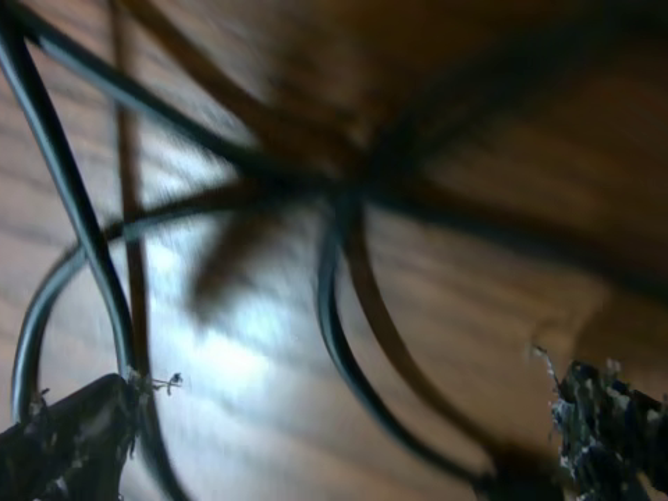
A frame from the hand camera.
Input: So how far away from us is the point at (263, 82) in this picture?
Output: around 0.085 meters
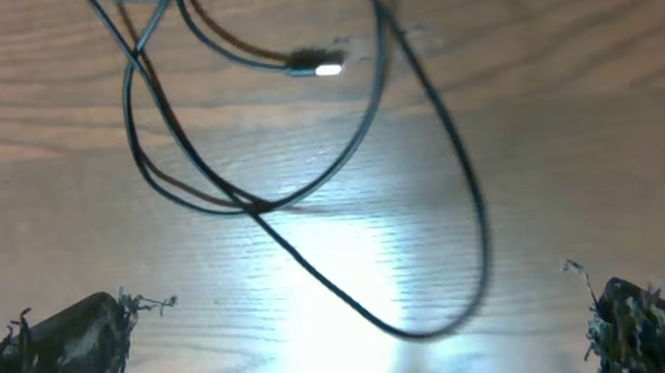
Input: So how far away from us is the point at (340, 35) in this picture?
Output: around 0.296 meters
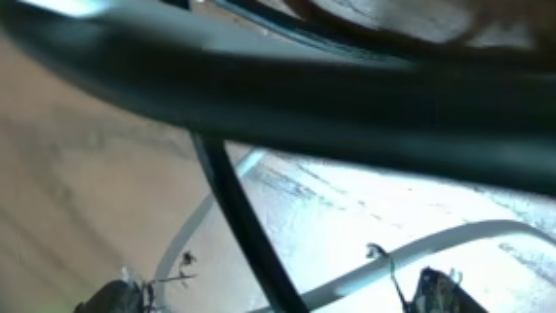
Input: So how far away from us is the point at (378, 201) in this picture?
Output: around 0.148 meters
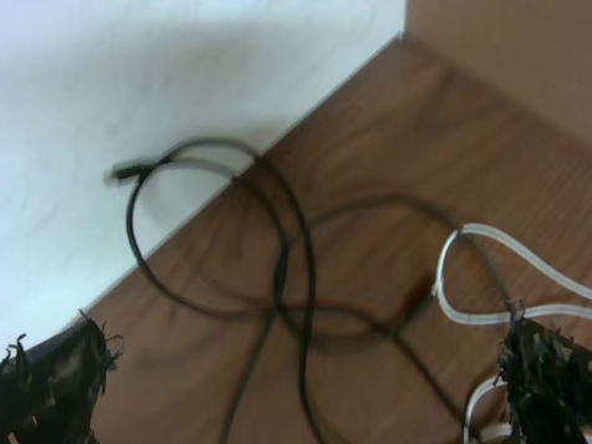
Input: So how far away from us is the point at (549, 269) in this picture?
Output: around 0.299 meters
